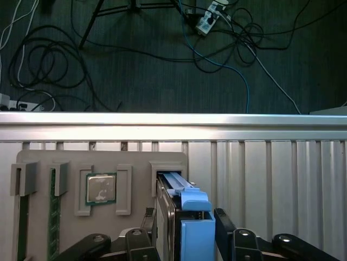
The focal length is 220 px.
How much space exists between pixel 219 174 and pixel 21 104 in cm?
111.7

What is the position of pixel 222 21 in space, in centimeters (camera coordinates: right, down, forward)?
(27.6, -63.1, 120.2)

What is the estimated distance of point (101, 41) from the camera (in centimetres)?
111.1

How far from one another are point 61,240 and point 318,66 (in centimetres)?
151.6

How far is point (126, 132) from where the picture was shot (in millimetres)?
280

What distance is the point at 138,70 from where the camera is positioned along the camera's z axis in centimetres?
112.6

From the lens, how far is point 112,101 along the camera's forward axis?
1103 millimetres

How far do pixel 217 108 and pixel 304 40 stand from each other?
0.689m

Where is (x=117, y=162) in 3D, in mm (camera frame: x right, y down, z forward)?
(-69, 36, 267)

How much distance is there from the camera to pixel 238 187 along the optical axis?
0.968 feet

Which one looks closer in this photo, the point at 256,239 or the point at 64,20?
the point at 256,239

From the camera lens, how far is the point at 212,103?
117.2cm

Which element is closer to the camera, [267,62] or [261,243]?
[261,243]

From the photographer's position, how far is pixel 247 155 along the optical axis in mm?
299

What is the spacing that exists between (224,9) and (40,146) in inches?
50.01

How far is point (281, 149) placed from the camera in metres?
0.305

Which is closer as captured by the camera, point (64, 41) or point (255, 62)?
point (64, 41)
